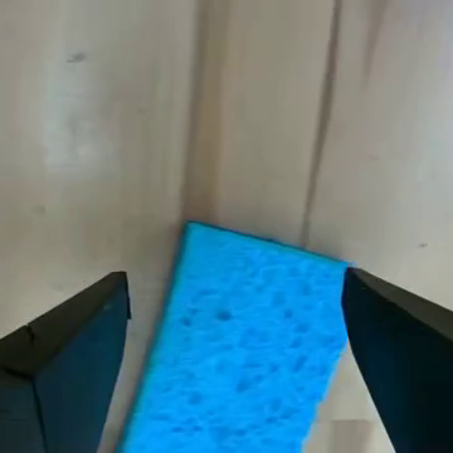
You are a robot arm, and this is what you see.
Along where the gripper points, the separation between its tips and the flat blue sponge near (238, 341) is 2 centimeters.
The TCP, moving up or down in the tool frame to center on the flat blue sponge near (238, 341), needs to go 3 centimeters down.
